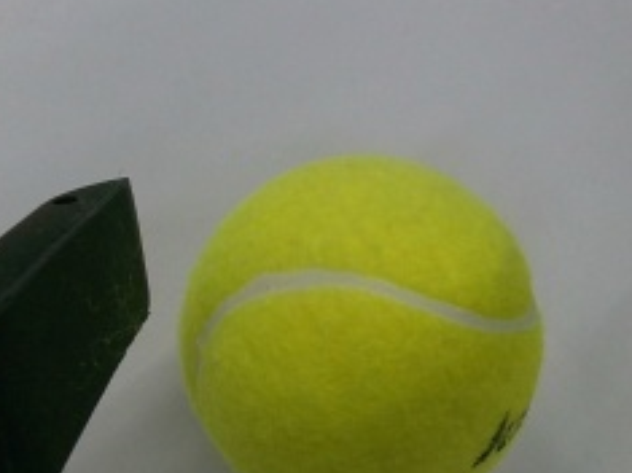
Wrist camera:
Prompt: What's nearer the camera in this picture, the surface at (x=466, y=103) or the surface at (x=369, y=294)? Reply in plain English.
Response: The surface at (x=369, y=294) sits closer.

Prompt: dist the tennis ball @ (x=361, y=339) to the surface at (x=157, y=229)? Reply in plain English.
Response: They're about 3.4 inches apart.

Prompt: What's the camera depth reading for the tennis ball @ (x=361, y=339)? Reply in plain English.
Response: I'd estimate 3.1 inches.

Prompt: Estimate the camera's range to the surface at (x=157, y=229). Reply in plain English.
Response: Around 5.9 inches.

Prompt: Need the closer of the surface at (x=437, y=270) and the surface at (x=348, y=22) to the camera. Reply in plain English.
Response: The surface at (x=437, y=270), I think.

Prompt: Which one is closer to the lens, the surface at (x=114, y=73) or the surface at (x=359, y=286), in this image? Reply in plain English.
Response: Closer: the surface at (x=359, y=286)

